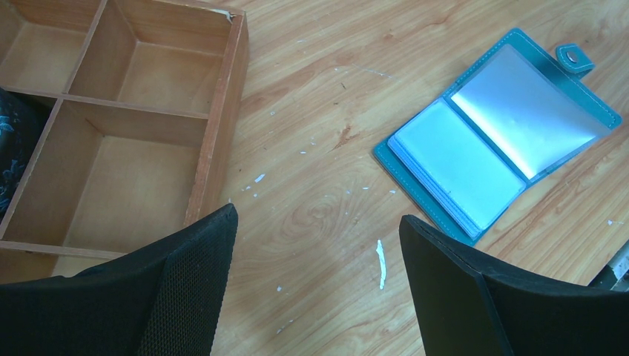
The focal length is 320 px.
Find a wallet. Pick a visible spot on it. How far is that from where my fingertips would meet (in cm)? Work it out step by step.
Where the fingertips would meet: pixel (318, 221), depth ~ 14.9 cm
Wallet: pixel (518, 116), depth ~ 23.7 cm
Ahead = object depth - fingertip depth = 23.7 - 14.9 = 8.8 cm
Right of the fingertips ~ 14.9 cm
Down from the fingertips ~ -6.7 cm
Total distance = sqrt(ahead**2 + right**2 + down**2) = sqrt(8.8**2 + 14.9**2 + (-6.7)**2) = 18.6 cm
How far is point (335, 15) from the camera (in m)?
0.291
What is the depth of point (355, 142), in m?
0.253
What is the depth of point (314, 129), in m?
0.252
